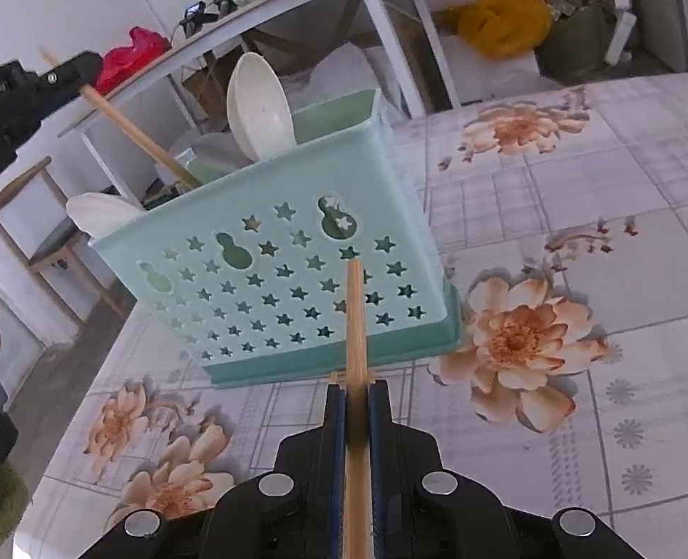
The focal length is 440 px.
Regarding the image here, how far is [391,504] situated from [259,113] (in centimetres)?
16.4

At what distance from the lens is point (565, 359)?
0.671ft

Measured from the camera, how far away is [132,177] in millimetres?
1988

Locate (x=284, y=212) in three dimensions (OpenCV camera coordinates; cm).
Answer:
(-2.7, -3.1, 19.8)

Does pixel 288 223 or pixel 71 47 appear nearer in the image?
pixel 288 223

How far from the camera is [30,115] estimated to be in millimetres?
173

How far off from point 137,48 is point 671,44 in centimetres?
190.0

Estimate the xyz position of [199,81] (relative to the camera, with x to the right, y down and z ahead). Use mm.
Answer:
(-657, -903, 1779)

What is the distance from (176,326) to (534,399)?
0.22 metres

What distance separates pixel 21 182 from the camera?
1505mm

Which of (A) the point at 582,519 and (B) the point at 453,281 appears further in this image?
(B) the point at 453,281

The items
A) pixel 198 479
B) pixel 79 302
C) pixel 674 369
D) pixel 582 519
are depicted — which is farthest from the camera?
pixel 79 302

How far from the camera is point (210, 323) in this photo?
262 millimetres

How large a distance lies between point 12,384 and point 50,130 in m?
1.20

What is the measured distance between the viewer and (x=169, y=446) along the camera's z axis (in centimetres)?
28.2

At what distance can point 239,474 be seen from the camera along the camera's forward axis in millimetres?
240

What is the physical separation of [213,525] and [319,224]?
154 mm

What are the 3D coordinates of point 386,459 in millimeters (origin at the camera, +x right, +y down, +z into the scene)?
(8, 36, 82)

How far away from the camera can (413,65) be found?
1451 mm

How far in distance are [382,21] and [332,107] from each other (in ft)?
2.47

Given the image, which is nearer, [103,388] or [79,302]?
[103,388]

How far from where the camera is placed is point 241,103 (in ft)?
0.57

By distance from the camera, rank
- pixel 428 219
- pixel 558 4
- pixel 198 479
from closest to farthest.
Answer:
pixel 198 479
pixel 428 219
pixel 558 4
